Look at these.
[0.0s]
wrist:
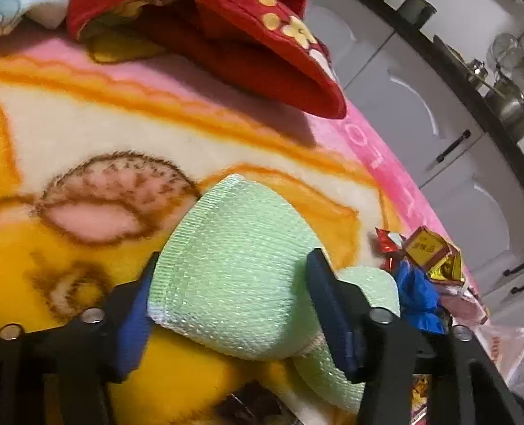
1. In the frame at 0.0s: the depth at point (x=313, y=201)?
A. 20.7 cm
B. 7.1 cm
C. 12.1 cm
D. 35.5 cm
A
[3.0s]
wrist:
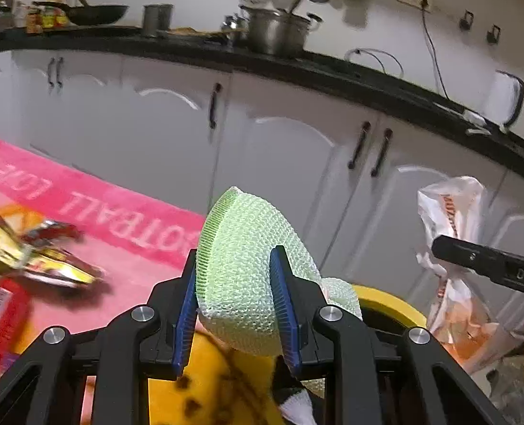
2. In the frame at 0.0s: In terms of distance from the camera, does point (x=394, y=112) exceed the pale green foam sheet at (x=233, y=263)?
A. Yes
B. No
A
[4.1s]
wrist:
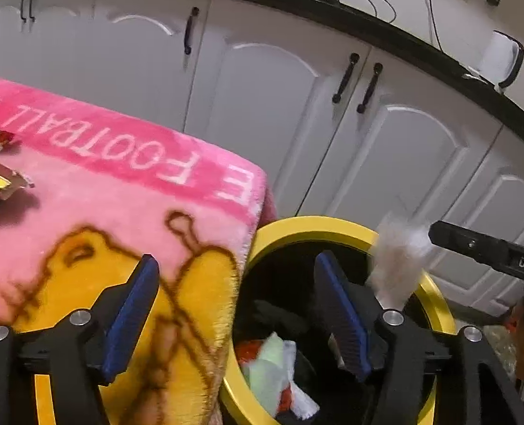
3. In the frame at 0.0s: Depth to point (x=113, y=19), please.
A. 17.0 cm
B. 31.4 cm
A
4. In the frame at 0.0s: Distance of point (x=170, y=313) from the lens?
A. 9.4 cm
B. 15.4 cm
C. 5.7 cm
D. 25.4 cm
A
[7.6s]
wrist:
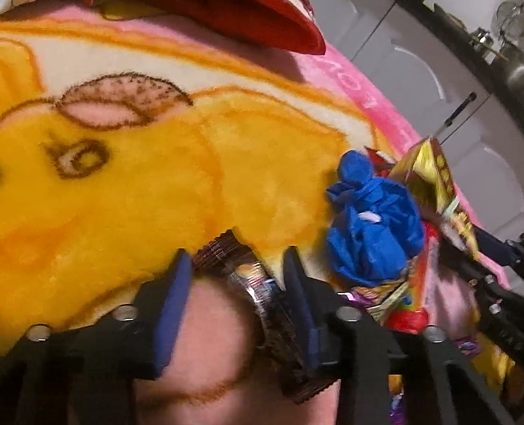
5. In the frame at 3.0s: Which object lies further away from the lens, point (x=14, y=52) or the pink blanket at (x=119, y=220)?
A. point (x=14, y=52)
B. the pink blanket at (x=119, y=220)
A
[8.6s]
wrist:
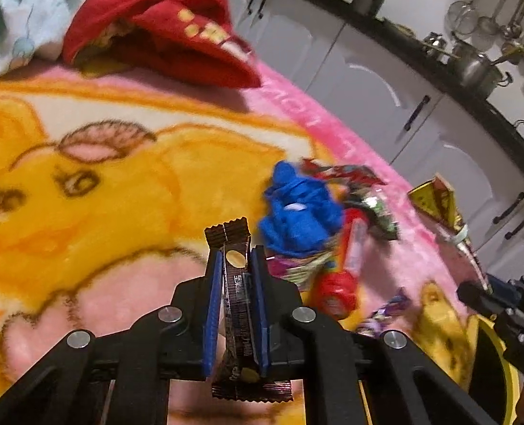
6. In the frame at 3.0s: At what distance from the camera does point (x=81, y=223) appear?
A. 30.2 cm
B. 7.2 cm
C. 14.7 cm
A
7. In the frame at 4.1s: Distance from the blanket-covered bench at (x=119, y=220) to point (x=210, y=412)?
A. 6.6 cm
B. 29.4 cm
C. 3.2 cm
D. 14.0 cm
D
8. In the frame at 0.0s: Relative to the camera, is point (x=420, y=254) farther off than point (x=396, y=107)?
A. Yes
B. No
B
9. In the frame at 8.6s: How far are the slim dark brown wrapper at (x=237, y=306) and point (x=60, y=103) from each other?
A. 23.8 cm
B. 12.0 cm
A
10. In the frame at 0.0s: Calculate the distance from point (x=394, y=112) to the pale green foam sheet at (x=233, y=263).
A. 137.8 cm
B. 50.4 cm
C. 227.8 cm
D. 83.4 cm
D
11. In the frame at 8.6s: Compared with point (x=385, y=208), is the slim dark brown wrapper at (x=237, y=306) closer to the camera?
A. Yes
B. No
A
